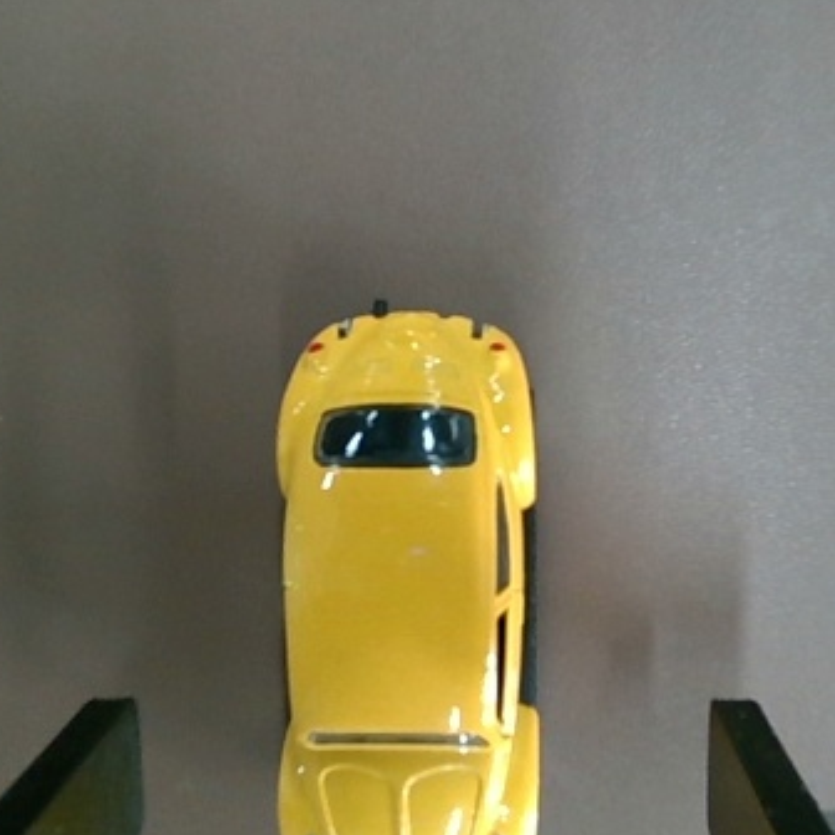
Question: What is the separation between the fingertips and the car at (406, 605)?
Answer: 0.026 meters

